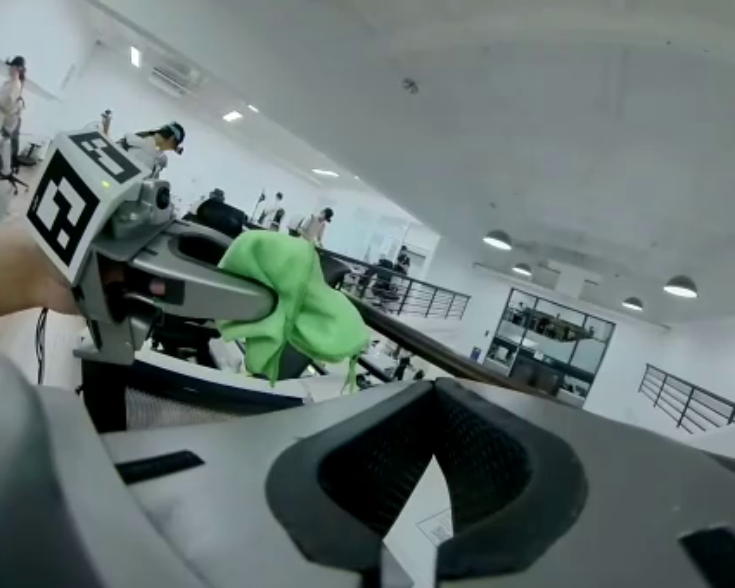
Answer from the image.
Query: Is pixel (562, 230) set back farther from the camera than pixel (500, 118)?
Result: yes
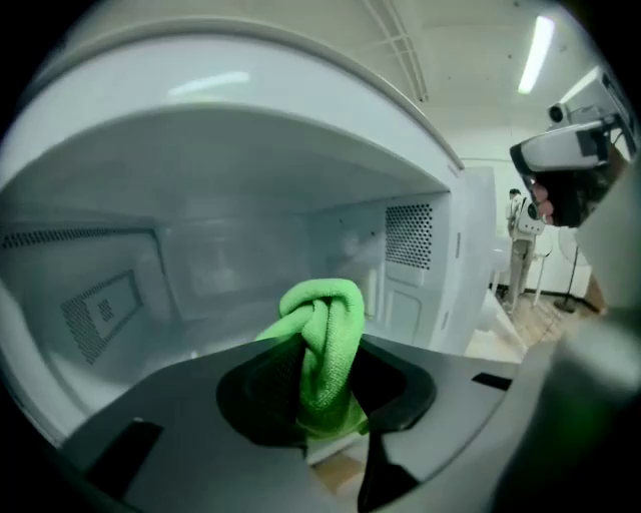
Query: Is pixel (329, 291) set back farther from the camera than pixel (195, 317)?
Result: no
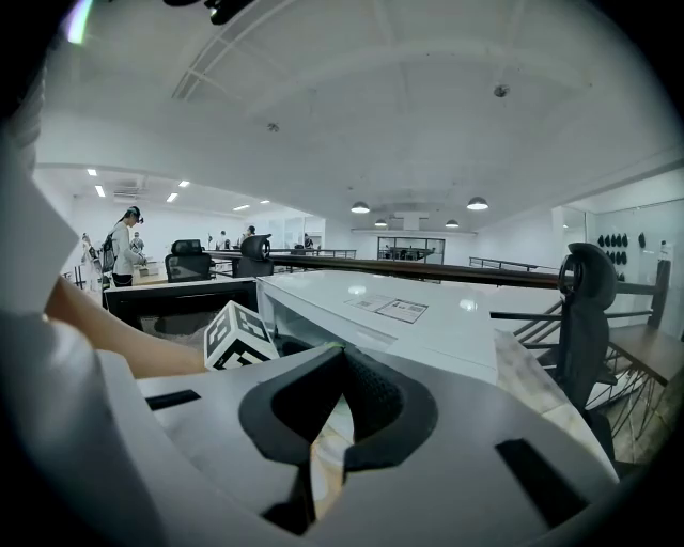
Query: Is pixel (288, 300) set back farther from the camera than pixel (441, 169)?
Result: no
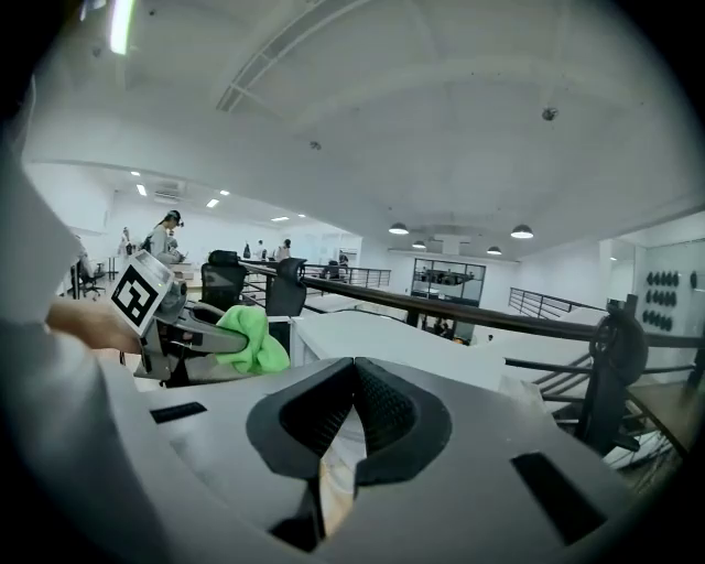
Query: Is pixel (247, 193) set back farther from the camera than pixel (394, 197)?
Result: no
